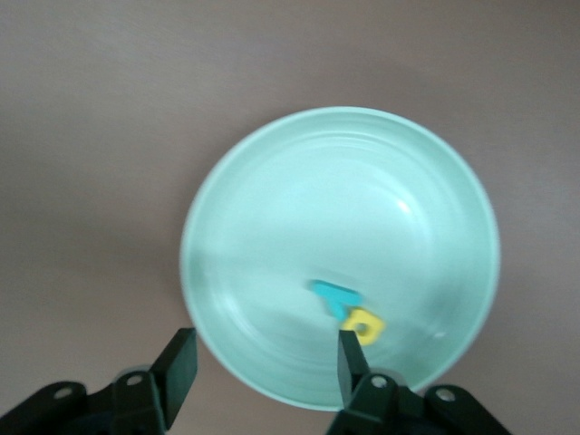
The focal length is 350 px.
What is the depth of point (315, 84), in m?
0.229
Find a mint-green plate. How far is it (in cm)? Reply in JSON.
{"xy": [347, 197], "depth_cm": 23.4}
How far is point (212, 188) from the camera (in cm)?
21.4
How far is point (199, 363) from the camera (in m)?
0.262
